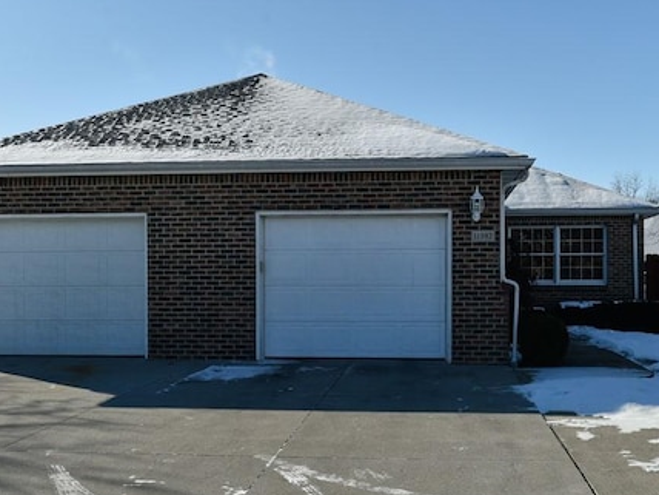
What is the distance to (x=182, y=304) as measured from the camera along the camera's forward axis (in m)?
11.8

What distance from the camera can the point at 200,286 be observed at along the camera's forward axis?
11.8 meters

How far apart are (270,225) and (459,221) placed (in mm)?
3031

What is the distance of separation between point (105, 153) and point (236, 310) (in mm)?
3502

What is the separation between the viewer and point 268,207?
11675mm

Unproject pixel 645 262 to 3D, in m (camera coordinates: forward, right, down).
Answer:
(19.54, 8.60, 0.42)

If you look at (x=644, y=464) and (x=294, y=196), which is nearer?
(x=644, y=464)

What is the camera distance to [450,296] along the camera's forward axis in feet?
36.9

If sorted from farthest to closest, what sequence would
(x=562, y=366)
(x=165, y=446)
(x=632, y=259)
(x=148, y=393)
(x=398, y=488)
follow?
(x=632, y=259), (x=562, y=366), (x=148, y=393), (x=165, y=446), (x=398, y=488)

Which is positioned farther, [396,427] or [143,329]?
[143,329]

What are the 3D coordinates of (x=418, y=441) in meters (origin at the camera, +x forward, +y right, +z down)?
(6.51, 0.81, 1.77)

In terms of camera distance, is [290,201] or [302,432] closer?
[302,432]

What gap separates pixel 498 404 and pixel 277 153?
18.5 ft

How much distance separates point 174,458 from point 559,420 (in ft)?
12.7

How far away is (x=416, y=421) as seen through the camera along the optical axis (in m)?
7.33

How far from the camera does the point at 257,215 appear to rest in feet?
38.3

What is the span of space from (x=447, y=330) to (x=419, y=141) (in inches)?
124

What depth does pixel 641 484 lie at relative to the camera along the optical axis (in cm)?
516

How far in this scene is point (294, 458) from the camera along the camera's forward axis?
6002 mm

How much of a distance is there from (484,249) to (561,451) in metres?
5.37

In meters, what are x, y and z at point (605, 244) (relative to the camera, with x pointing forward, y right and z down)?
(19.84, 7.62, -0.08)

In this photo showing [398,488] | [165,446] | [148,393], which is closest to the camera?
[398,488]

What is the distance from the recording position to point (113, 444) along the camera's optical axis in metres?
6.49
